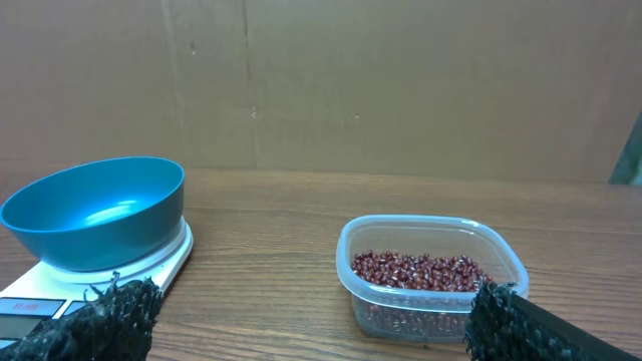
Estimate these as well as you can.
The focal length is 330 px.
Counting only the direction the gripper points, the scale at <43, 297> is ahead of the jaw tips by 6 inches.
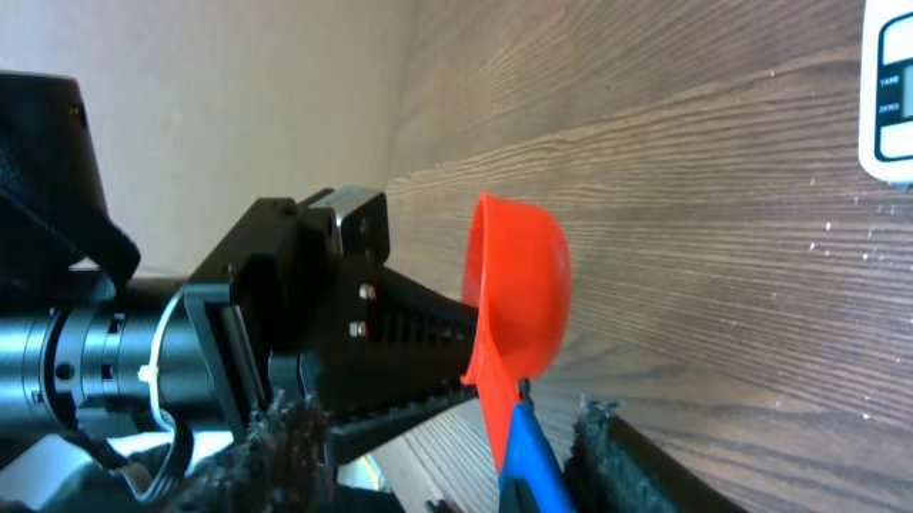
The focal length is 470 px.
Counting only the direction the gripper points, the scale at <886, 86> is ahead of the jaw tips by 5 inches.
